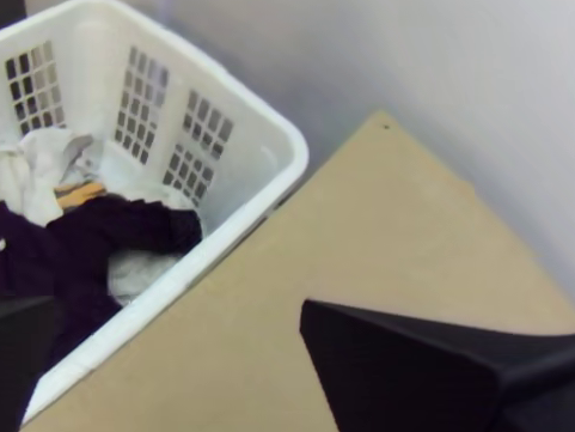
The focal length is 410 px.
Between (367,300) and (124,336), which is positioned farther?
(367,300)

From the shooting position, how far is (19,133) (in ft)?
1.701

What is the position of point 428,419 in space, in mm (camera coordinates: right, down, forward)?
(27, 35, 65)

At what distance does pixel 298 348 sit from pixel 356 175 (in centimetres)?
20.8

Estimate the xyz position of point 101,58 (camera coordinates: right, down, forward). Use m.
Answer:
(-0.270, -0.241, 0.541)

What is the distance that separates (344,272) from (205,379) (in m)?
0.163

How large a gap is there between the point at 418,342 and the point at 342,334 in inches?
1.08

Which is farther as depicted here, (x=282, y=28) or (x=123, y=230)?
(x=282, y=28)

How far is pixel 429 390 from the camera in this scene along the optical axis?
0.065m

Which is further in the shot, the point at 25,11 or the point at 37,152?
the point at 25,11

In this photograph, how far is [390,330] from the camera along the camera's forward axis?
0.077 metres

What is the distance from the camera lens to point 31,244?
17.03 inches

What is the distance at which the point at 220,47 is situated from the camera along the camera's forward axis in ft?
2.242

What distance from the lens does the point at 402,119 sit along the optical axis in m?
0.578

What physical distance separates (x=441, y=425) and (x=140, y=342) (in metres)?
0.271

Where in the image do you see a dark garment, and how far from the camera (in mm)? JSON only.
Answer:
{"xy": [41, 255], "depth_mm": 431}

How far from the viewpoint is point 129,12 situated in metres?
0.496

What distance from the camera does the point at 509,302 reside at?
1.462ft
